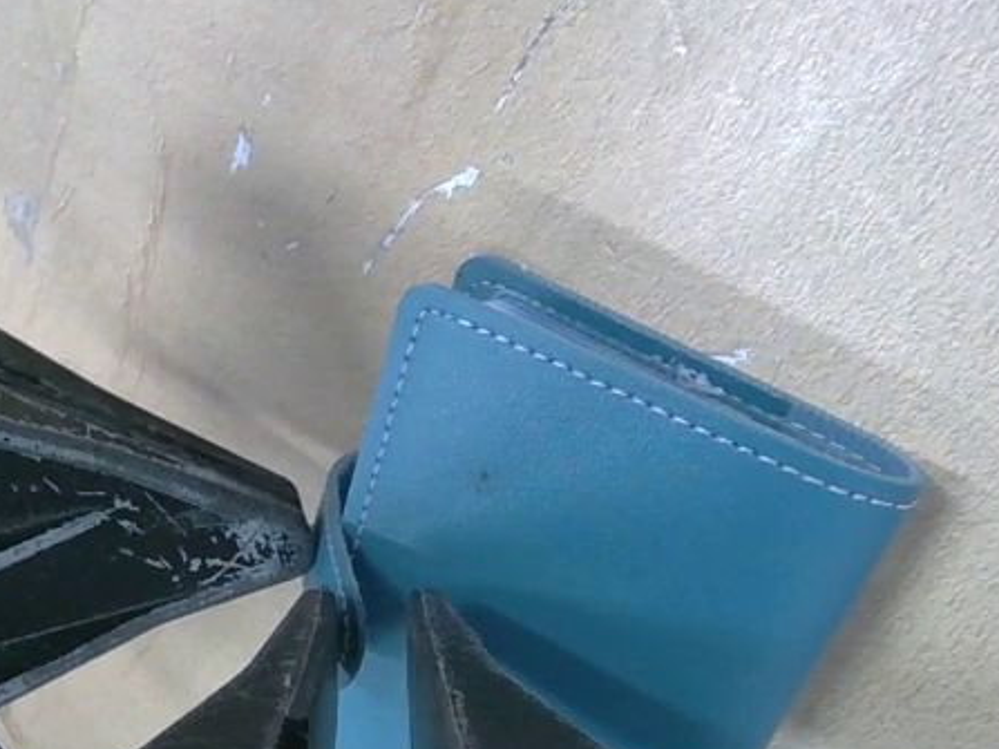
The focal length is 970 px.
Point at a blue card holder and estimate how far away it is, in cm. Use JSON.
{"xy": [649, 515], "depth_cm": 13.3}
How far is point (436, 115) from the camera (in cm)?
16.5
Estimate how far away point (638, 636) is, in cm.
13.9
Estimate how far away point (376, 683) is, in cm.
16.3
